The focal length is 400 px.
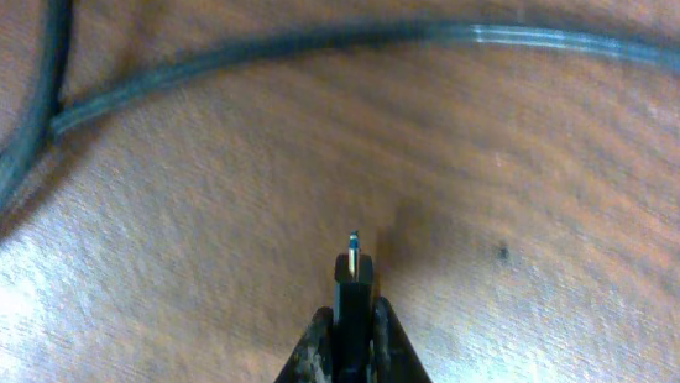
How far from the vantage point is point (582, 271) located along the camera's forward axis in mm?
95

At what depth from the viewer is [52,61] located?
95 millimetres

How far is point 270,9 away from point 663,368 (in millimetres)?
128

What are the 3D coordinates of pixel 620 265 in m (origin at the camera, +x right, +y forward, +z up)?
(0.067, 0.094, -0.018)

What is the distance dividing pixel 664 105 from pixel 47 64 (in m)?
0.145

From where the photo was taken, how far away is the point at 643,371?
0.096 m

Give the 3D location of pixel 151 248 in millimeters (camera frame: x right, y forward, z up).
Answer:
(-47, 100, -14)

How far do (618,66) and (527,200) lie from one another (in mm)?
37

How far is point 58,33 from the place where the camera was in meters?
0.095

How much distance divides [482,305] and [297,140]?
0.060 metres

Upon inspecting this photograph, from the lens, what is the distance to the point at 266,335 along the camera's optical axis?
3.96 inches

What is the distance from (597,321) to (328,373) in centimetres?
7.1

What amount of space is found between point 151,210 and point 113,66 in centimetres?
3.6

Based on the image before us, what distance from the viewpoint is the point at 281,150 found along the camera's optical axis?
0.096 m

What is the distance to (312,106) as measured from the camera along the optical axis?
0.094 m

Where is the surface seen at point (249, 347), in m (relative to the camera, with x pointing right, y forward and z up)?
(-0.023, 0.101, -0.039)

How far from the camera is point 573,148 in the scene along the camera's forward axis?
0.092 meters

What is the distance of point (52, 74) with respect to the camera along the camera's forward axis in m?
0.096
